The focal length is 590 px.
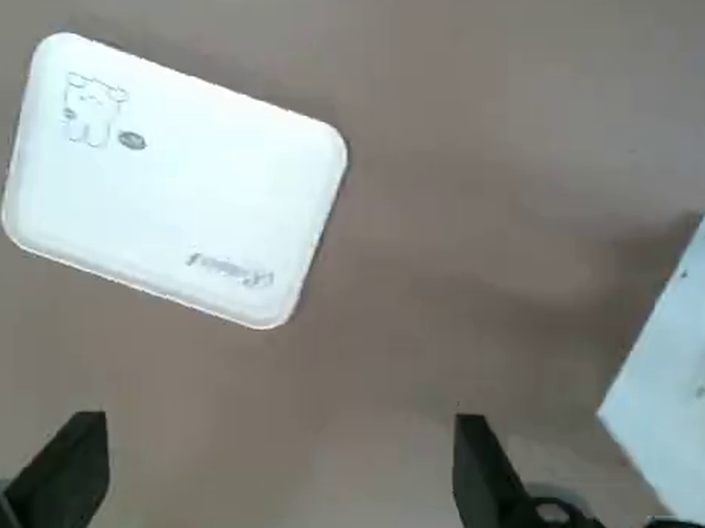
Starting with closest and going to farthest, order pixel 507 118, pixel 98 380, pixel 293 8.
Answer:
pixel 293 8
pixel 507 118
pixel 98 380

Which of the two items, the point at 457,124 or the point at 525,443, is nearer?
the point at 457,124

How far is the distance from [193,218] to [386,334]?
0.759 ft

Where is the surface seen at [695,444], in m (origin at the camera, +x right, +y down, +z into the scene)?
(0.287, 0.152, 0.522)

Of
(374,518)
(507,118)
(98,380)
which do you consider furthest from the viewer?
(374,518)

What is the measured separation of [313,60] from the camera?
53.7 centimetres

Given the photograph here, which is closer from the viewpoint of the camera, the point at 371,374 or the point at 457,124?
the point at 457,124

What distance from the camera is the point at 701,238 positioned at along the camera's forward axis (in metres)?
0.589

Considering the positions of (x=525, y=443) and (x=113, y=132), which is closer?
(x=113, y=132)

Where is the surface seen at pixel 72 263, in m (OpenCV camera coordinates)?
(-0.288, 0.000, 0.592)

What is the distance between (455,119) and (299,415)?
352mm

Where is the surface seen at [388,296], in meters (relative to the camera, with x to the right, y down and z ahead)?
(0.036, 0.033, 0.612)

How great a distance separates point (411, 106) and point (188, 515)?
524 mm

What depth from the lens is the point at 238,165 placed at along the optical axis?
563 millimetres

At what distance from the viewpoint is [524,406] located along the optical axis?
0.655m

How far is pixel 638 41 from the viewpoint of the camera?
53.9cm

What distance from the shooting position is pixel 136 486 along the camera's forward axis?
0.680 meters

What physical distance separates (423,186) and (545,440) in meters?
0.316

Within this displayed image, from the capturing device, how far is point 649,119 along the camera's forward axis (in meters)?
0.562

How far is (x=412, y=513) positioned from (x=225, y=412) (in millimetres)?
245

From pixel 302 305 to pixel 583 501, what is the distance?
390 millimetres

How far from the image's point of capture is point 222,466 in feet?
2.207

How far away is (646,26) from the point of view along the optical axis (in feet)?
1.755
